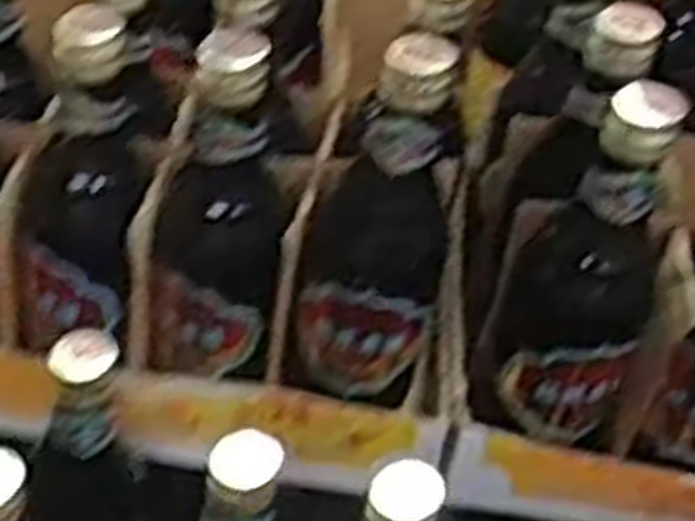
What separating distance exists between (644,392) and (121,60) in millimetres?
300

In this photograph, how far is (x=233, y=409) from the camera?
64.5 cm

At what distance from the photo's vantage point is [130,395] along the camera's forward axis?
635mm

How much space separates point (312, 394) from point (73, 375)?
141 millimetres

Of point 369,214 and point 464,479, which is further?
point 464,479

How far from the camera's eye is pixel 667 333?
60.8 cm

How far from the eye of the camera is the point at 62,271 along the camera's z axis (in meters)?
0.597

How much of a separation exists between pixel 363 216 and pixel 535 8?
0.726 feet

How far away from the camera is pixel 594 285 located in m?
0.594

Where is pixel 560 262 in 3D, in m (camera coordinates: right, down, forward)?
(0.096, 0.001, 0.592)

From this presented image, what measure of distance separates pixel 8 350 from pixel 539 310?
27.2 centimetres

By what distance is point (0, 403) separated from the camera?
0.652 metres

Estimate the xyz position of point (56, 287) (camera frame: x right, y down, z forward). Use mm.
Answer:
(-148, 13, 617)

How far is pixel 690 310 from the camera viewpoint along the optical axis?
59.0 cm

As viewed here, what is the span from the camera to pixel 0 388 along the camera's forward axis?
64.6 centimetres

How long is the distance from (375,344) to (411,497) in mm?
113

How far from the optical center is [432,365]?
2.290 ft

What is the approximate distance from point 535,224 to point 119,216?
0.205m

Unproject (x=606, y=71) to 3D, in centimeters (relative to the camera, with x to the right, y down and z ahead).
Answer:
(11.9, -8.8, 61.0)
